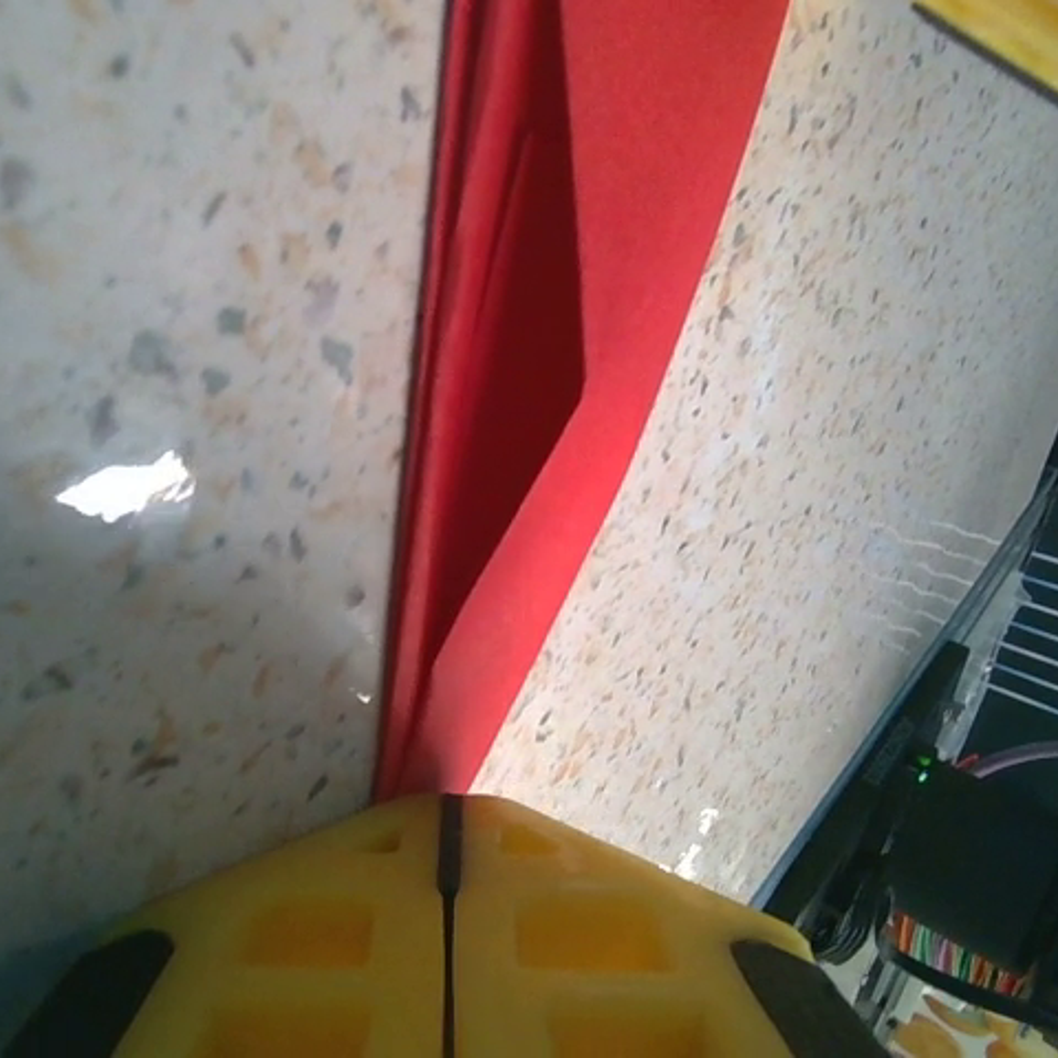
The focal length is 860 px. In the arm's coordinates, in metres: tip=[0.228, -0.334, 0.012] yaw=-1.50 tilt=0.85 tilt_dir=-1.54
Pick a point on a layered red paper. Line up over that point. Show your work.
Layered red paper: pixel (596, 115)
Where the gripper would land: (421, 824)
Error right in the image ~ 0.019 m
Error up in the image ~ 0.071 m
Image right, in the arm's axes = (cos(yaw), sin(yaw)) = (cos(-1.50), sin(-1.50)) = (0.071, -0.997)
Image up, in the arm's axes = (-sin(yaw), cos(yaw)) = (0.997, 0.071)
Move = error right * image right + error up * image up = 0.019 * (0.071, -0.997) + 0.071 * (0.997, 0.071) = (0.072, -0.014) m
New position = tip + move = (0.228, -0.334) + (0.072, -0.014) = (0.300, -0.348) m
Length of the move = sqrt(0.072**2 + (-0.014)**2) = 0.073 m
Lined up before the move (within 0.02 m)? 0.073 >= 0.02, so no
